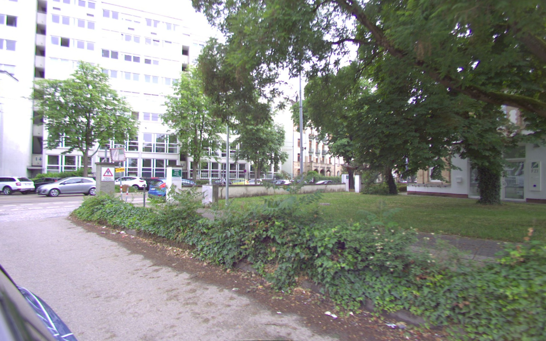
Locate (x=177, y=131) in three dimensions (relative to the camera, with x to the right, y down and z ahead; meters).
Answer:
(-12.75, -5.19, 39.67)

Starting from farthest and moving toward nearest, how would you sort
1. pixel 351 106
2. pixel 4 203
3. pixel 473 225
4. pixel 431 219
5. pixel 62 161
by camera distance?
1. pixel 62 161
2. pixel 4 203
3. pixel 351 106
4. pixel 431 219
5. pixel 473 225

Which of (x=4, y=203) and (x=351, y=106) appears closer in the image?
(x=351, y=106)

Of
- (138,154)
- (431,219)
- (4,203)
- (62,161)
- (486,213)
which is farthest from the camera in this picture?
(138,154)

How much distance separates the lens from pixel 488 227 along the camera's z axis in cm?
651

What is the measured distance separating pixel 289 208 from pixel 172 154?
36.2 metres

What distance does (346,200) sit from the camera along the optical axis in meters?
15.7

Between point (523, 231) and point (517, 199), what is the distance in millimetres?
14185

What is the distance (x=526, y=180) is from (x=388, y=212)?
15.6 m

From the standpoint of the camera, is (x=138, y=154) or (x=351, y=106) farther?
(x=138, y=154)

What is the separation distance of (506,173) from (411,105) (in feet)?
13.5

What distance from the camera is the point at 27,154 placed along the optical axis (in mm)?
34921

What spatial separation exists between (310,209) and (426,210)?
4.08 metres

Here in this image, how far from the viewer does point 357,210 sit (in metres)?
10.1

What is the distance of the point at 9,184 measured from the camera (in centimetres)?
2293

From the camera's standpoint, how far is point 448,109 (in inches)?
393

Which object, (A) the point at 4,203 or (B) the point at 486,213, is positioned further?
(A) the point at 4,203

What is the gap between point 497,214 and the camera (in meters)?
8.47

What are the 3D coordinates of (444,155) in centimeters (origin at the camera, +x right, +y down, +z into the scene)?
(637, -51, 1026)

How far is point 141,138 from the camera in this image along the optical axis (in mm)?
41990

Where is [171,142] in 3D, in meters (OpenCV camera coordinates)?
(-16.44, -4.44, 47.74)

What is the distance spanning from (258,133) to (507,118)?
1554cm

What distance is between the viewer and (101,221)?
7787 mm
